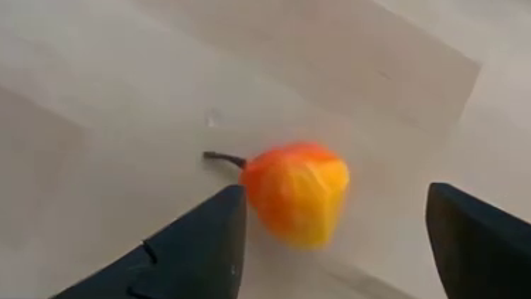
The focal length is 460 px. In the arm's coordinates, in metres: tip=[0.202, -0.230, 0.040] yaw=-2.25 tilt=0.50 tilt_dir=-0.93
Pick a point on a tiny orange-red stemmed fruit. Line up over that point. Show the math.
Tiny orange-red stemmed fruit: at (295, 177)
Where the gripper would land: (327, 205)
Gap right in the image ~ -0.009 m
Gap up in the image ~ 0.008 m
Image right, in the arm's axes = (cos(yaw), sin(yaw)) = (cos(-2.25), sin(-2.25)) = (-0.628, -0.778)
Image up, in the arm's axes = (-sin(yaw), cos(yaw)) = (0.778, -0.628)
Move = gap right * image right + gap up * image up = -0.009 * (-0.628, -0.778) + 0.008 * (0.778, -0.628) = (0.012, 0.002) m
Target = tip + move = (0.202, -0.230) + (0.012, 0.002) = (0.214, -0.228) m
Length of the move = sqrt(0.012**2 + 0.002**2) = 0.012 m
Lined up to begin with (within 0.02 m)? 0.012 < 0.02, so yes
